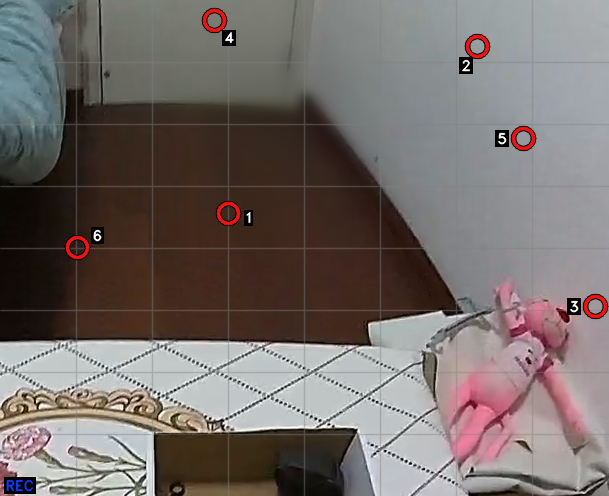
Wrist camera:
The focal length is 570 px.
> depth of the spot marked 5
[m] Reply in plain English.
The scene depth at the spot marked 5 is 1.14m.
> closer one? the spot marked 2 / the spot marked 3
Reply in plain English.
In the depth comparison of the spot marked 2 and the spot marked 3, the closer one is the spot marked 3.
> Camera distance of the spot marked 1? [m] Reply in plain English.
The scene depth at the spot marked 1 is 1.68m.
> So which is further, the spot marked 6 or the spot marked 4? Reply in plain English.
Between the spot marked 6 and the spot marked 4, the object deeper in the scene is the spot marked 4.
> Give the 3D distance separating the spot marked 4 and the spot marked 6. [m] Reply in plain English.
Going straight from the spot marked 4 to the spot marked 6 covers 1.26m.
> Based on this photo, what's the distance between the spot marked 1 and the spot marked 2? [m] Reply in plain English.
In the real scene, the spot marked 1 and the spot marked 2 are separated by 0.87m, point to point.
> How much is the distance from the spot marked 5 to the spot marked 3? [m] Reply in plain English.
The estimated distance from the spot marked 3 to the spot marked 5 is 0.38m.
